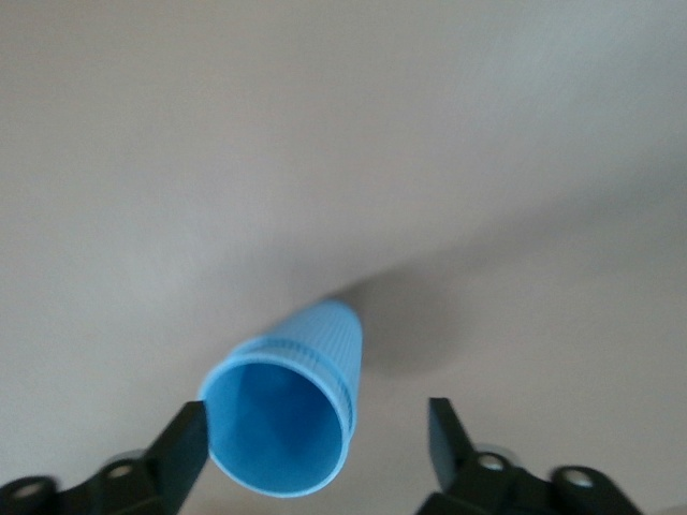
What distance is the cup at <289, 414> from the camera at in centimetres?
26.7cm
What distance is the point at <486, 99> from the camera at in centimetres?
27.7cm
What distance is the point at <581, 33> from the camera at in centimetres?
25.9cm
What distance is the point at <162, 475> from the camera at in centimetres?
11.5cm
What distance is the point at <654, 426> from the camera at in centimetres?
30.5cm
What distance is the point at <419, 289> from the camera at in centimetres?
31.6cm
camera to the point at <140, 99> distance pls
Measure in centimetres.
32.4cm
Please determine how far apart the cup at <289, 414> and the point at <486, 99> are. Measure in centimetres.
24.6cm
